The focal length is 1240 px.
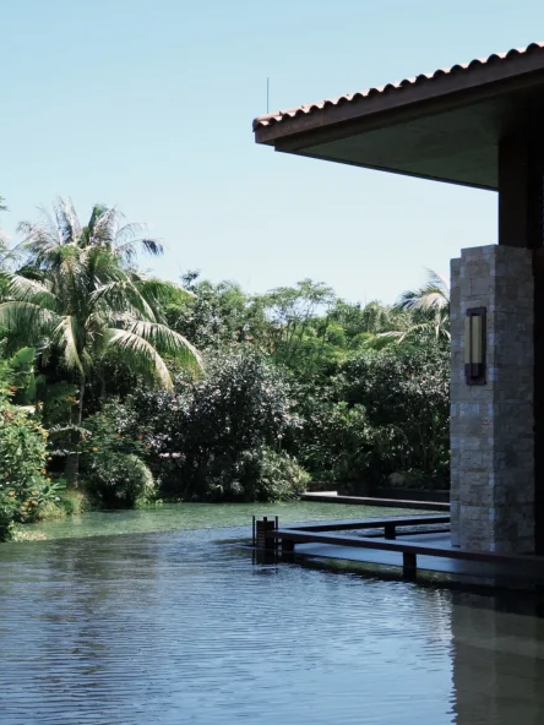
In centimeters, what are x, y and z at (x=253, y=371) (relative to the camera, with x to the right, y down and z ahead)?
(-38, 18, 2362)

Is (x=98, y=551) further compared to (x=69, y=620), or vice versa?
(x=98, y=551)

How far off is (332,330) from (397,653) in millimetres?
24613

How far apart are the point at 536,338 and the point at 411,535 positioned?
3.46 meters

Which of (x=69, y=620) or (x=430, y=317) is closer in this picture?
(x=69, y=620)

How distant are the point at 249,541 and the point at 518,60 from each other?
288 inches

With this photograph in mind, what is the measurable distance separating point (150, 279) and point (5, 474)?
10701mm

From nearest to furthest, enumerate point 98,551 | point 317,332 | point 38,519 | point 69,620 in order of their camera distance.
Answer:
point 69,620
point 98,551
point 38,519
point 317,332

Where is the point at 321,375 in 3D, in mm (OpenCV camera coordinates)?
(1013, 279, 26075)

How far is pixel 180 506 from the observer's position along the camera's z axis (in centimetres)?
2266

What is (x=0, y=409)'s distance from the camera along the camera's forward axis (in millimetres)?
16585

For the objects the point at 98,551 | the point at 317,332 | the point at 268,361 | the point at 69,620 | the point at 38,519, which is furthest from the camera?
the point at 317,332

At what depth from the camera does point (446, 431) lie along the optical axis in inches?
962

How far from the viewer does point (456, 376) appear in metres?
13.6

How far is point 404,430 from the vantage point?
24.6 metres

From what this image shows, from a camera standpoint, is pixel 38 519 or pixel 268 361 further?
pixel 268 361

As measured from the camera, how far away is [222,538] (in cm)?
1638

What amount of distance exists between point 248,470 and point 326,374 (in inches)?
143

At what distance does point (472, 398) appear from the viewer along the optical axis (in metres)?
13.4

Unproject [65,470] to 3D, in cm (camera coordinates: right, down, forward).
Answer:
(-399, 210, 2359)

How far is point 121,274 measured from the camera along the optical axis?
990 inches

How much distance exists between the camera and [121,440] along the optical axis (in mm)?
23437

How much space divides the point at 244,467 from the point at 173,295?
4.64 m
